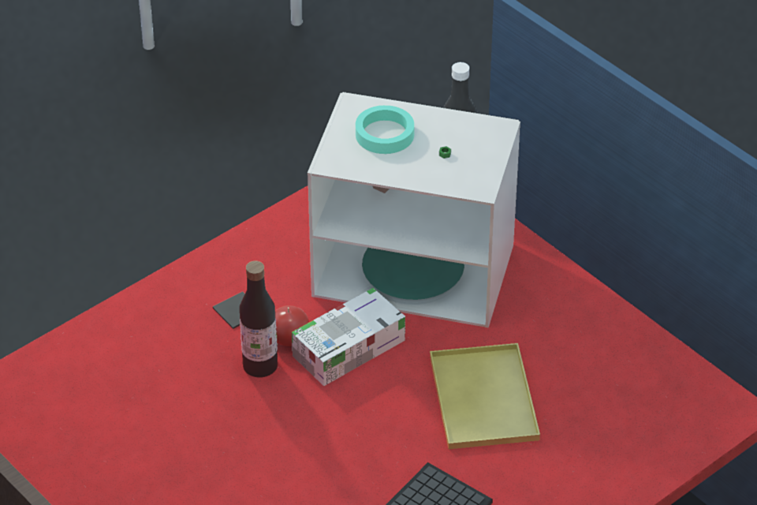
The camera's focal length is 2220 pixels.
Depth to the tray at (483, 396), please.
About 12.3 feet.

the camera and the spot at (52, 435) more than 17 feet apart?
No

What is the distance between the camera and the spot at (443, 240)?
Close to 12.5 feet.

What is the direct line distance between the box at (348, 336) and the bottle at (258, 325)?
Approximately 0.6 feet.

What's the depth of the box at (348, 336) in this frame?
It's about 12.4 feet away.

